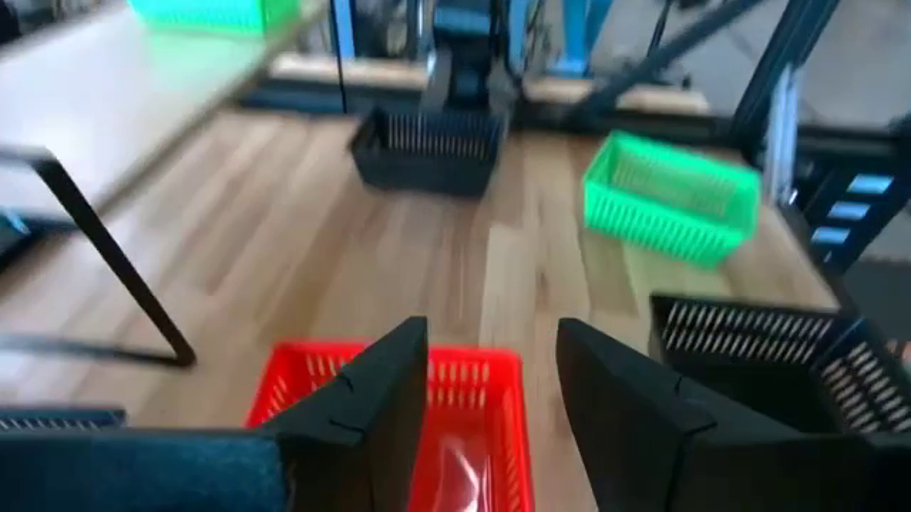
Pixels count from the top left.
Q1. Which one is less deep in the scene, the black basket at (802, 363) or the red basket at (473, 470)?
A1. red basket

